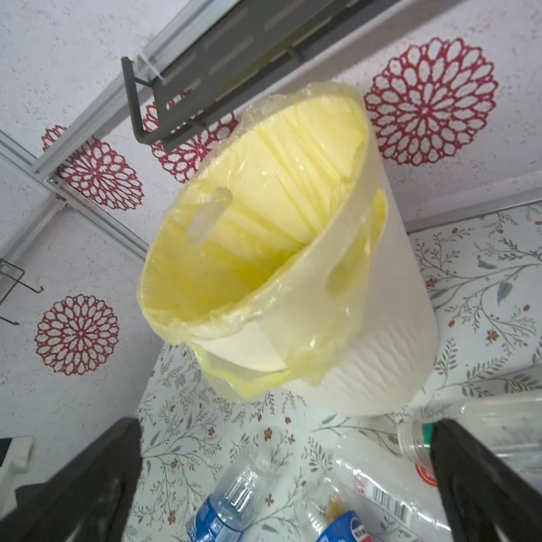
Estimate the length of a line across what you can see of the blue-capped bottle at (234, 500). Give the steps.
Real size ≈ 6.8 cm
Opposite edges: (216, 487), (255, 516)
Size in pixels = √((255 − 216)² + (516 − 487)²) = 49 px
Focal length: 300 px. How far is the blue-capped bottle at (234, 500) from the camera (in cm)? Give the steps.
Depth = focal length × real size / size in pixels = 300 × 6.8 / 49 = 41.6 cm
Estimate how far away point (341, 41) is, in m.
0.382
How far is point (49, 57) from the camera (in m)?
0.472
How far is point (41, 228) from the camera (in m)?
0.648
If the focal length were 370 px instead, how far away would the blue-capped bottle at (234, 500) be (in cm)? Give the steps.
Depth = focal length × real size / size in pixels = 370 × 6.8 / 49 = 51.3 cm
